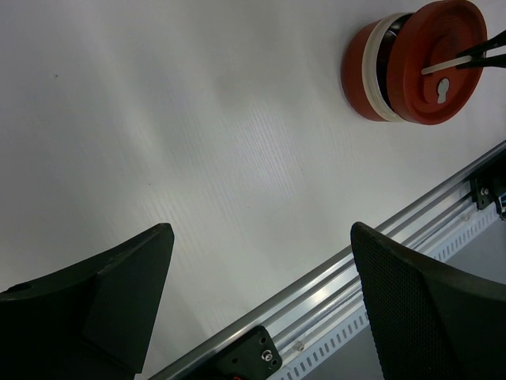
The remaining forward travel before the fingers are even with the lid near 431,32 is 21.2 cm.
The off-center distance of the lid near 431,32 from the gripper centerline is 15.7 cm right.
